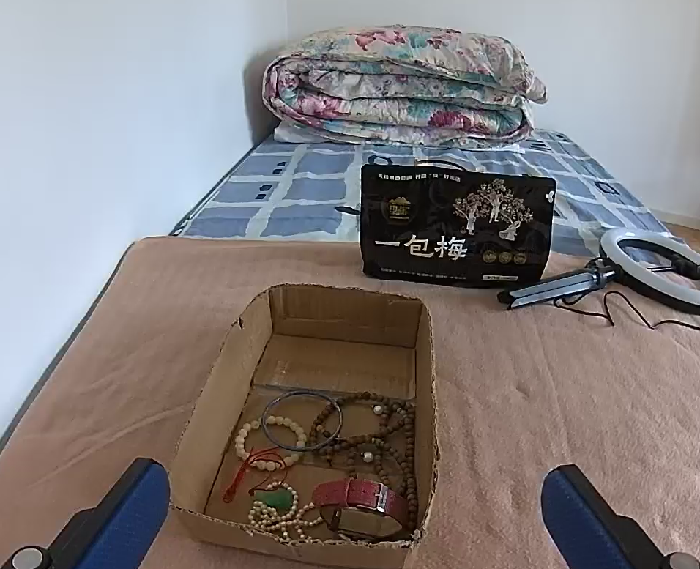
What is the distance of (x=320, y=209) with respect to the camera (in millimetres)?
786

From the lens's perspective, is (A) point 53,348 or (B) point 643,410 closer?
(B) point 643,410

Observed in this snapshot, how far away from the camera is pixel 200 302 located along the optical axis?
54.0 cm

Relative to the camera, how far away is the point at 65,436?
0.354 m

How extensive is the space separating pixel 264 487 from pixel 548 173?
102.2cm

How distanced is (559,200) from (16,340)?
3.235 feet

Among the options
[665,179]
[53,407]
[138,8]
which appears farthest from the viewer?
[665,179]

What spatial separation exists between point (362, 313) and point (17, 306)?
0.379 meters

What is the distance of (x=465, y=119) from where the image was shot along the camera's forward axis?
44.42 inches

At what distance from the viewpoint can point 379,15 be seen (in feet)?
4.592

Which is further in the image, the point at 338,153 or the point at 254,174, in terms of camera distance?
the point at 338,153

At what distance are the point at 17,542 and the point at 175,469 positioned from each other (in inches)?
7.10

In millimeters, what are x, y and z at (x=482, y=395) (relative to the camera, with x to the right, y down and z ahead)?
(127, 104, 412)

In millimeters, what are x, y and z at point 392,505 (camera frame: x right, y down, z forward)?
(27, 139, 261)

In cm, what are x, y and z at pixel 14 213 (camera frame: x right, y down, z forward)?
(-35.8, -8.8, 38.4)

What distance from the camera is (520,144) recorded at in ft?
4.202

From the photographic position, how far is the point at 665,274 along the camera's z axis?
624mm

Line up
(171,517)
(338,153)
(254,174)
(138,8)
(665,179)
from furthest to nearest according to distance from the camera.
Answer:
(665,179), (338,153), (254,174), (138,8), (171,517)

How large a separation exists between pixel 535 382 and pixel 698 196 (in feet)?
6.123

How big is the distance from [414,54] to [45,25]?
86.7 cm

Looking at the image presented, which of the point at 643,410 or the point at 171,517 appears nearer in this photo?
the point at 171,517

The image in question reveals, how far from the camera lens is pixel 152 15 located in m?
0.597

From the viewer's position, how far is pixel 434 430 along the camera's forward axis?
30.3cm
